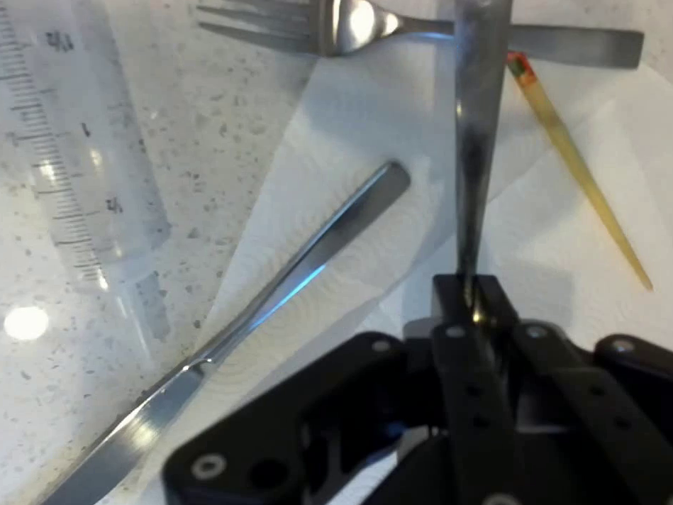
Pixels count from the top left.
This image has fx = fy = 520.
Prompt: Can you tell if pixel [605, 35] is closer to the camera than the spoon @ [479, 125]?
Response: no

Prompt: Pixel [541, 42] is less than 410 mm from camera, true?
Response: yes

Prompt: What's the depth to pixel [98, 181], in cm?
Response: It's 17.6 cm away.

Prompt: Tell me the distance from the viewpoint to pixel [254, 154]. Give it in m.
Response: Roughly 0.209 m from the viewpoint.

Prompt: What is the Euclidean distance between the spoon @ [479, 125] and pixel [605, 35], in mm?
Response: About 117 mm, straight-line.

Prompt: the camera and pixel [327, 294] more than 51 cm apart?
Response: no

